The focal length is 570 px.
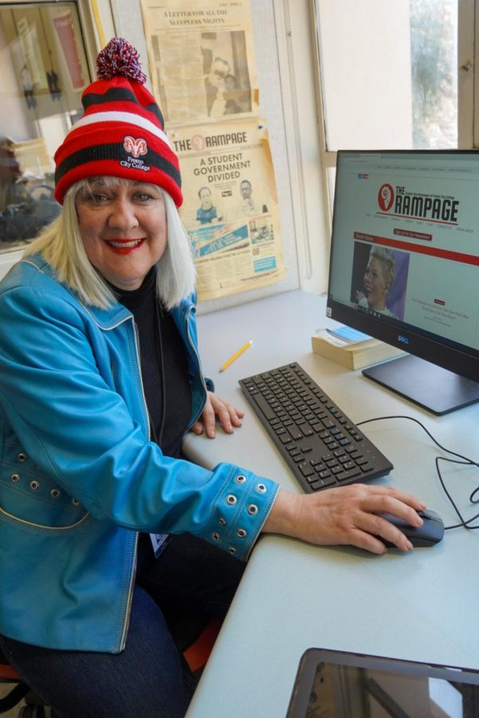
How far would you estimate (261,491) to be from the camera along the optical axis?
782 millimetres

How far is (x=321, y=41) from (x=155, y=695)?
169cm

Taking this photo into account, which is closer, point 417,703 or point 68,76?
point 417,703

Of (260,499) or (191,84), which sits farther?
(191,84)

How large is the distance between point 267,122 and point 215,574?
126cm

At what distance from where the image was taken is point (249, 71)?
1.60 metres

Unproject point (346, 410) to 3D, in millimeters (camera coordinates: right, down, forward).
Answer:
(199, 96, 1054)

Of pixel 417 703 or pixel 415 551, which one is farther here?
pixel 415 551

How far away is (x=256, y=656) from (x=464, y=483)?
0.40 metres

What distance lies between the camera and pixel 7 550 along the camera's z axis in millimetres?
877

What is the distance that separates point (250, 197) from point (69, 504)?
111 centimetres

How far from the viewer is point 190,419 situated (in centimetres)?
114

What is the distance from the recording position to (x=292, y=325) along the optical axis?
1538 mm

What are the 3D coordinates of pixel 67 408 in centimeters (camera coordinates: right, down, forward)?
(-24, 7, 79)

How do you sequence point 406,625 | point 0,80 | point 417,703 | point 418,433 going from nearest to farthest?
point 417,703 < point 406,625 < point 418,433 < point 0,80

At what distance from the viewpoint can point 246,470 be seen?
2.71 feet

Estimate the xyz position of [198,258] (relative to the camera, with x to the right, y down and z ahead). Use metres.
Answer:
(-0.12, -0.30, 1.67)

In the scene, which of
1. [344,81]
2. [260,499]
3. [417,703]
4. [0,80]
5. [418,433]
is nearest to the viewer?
[417,703]

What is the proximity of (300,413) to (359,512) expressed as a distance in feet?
1.02

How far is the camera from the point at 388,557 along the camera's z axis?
70 cm

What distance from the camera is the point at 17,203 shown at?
4.77 feet

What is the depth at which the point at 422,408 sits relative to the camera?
1021 millimetres

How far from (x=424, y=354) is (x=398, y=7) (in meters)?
1.06
